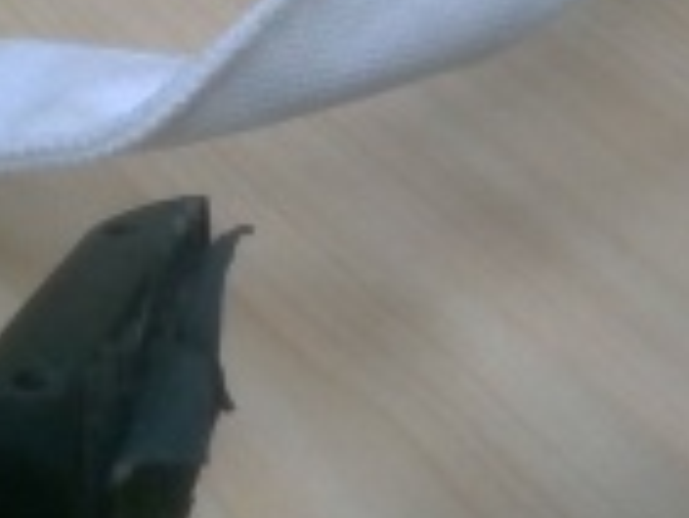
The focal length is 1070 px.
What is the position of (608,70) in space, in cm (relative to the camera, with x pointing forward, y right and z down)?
(15.9, 4.1, -2.9)

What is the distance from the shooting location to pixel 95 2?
0.174m

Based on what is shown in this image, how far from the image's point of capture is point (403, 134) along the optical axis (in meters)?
0.158

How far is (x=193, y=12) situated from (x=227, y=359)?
5.9 centimetres

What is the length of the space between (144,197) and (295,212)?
2.2 cm

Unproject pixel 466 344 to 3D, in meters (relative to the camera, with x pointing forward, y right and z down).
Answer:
(0.143, 0.017, 0.011)

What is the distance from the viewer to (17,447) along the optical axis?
0.067 m

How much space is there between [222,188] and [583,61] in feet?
0.191

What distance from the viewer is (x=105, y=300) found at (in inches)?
3.11

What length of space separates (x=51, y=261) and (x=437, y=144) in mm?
58

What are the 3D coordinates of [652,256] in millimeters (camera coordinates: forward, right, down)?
(146, 43, 0)

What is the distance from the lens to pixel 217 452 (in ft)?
0.458

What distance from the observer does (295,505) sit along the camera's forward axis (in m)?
0.136

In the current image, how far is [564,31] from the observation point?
6.42 inches

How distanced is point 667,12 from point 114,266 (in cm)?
11.2

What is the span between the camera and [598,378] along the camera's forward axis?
0.139m

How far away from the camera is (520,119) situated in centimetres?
15.7

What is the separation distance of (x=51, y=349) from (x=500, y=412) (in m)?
0.078
